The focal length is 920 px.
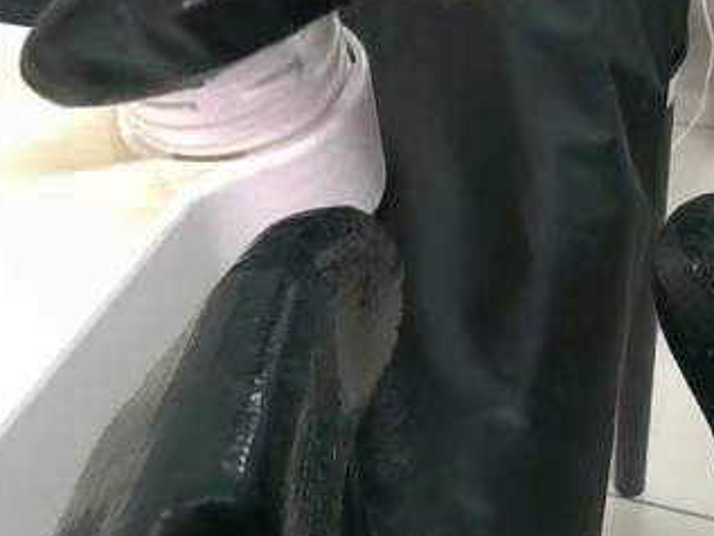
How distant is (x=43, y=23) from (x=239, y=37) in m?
0.038

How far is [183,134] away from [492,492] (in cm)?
9.5

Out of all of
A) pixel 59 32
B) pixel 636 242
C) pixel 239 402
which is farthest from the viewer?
pixel 636 242

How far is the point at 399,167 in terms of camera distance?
0.762 ft

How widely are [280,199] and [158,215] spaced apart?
1.01 inches

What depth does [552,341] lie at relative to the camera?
0.199 m

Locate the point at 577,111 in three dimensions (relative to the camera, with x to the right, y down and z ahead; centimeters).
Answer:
(5.8, -4.2, 23.5)

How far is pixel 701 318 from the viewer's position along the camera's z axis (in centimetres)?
8.3

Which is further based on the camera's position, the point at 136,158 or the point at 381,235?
the point at 136,158

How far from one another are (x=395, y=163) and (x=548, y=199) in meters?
0.041

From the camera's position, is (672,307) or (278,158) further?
(278,158)

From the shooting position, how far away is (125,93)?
0.166 metres

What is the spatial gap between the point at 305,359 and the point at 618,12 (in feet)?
0.714

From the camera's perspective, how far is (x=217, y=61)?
152mm

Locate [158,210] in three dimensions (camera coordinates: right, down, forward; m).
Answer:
(-0.042, -0.013, 0.200)

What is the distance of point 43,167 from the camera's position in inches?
8.71

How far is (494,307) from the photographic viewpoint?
20.4cm

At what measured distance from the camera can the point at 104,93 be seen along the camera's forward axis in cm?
16.7

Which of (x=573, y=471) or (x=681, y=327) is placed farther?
(x=573, y=471)

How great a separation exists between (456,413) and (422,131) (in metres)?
0.081

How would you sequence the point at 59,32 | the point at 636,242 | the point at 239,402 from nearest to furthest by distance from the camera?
the point at 239,402, the point at 59,32, the point at 636,242

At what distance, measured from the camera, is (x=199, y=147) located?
195mm

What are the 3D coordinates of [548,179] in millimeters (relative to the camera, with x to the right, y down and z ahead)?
(47, -22, 222)
